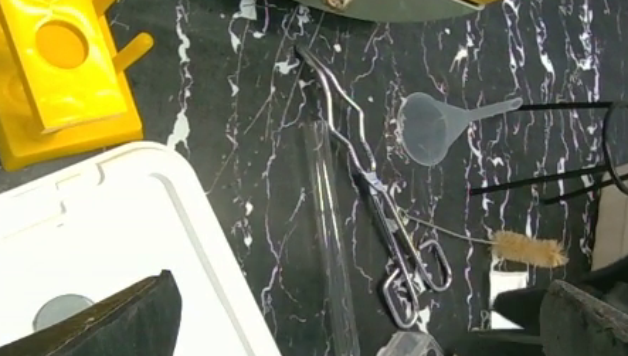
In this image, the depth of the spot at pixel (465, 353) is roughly 34 centimeters.
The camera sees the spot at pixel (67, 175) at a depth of 35 centimeters.
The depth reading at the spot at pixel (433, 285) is 51 centimeters.
